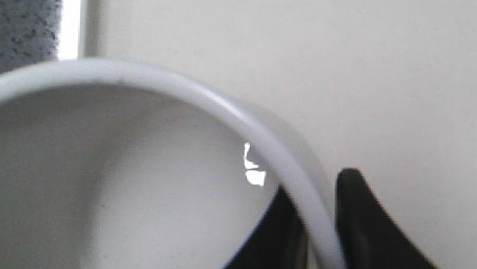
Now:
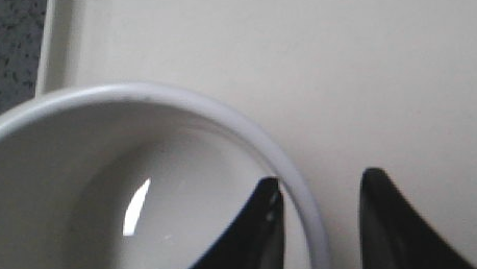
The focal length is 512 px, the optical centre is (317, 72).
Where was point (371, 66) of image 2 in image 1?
[344, 25]
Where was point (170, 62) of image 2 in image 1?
[181, 22]
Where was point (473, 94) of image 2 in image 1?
[424, 47]
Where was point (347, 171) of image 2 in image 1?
[327, 109]
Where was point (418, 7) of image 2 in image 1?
out of view
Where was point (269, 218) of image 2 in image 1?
on the gripper
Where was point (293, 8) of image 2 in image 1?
out of view
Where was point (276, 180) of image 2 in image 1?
on the gripper
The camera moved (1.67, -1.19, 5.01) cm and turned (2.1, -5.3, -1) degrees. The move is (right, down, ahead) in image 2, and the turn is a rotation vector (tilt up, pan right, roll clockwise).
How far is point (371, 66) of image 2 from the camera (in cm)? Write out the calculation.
Match in image 1: (344, 25)
Lens distortion: small
With the camera's turn undone = (344, 25) rotated by (-2.1, 5.3, 1) degrees = (392, 44)
Shift in y = 44 - 66 = -22 px
Pixels from centre = 44 - 72 = -28 px
Depth = (focal length * move down - pixels from centre * move ahead) / shift = (512 * (-1.19) - (-28) * 5.01) / (-22) = (-609.28 - (-140.28)) / (-22) = -469 / (-22) = 21.3 cm
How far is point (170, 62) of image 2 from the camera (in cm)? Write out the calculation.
Match in image 1: (181, 22)
Lens distortion: small
With the camera's turn undone = (181, 22) rotated by (-2.1, 5.3, 1) degrees = (232, 40)
Shift in x = 232 - 170 = 62 px
Pixels from centre = 232 - 317 = -85 px
Depth = (focal length * move right - pixels from centre * move ahead) / shift = (512 * 1.67 - (-85) * 5.01) / 62 = (855.04 - (-425.85)) / 62 = 1280.89 / 62 = 20.7 cm
